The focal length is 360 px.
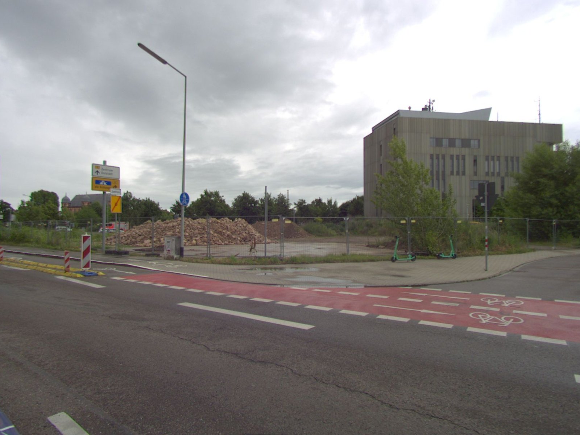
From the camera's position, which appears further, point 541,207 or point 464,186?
point 464,186

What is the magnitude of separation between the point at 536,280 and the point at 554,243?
21.7 metres

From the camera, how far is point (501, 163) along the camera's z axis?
8064cm

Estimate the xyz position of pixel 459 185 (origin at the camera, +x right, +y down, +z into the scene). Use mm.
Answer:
(35228, -6529, 78380)

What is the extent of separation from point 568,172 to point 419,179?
18347 mm

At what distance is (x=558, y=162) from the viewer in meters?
31.0

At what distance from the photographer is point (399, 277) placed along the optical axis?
11.8 meters

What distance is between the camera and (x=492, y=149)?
8027 cm

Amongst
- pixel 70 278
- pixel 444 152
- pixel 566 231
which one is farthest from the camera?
pixel 444 152

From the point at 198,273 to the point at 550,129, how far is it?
95169 mm

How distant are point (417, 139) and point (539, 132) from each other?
2822 centimetres

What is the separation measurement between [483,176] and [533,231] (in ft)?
177

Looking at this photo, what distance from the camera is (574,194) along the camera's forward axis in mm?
29933

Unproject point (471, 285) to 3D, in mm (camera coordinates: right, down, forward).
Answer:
(4895, 1800, 10187)

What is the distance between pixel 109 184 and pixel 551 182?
109 feet

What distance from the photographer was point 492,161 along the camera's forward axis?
264 ft

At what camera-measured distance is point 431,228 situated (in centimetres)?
2041

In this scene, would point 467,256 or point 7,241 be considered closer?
point 467,256

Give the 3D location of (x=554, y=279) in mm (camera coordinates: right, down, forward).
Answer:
(7768, 1777, 11302)

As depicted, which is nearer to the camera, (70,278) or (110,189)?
(70,278)

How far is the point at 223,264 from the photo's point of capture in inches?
584

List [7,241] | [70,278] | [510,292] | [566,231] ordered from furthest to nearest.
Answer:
[7,241] → [566,231] → [70,278] → [510,292]

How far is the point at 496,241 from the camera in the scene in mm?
22962
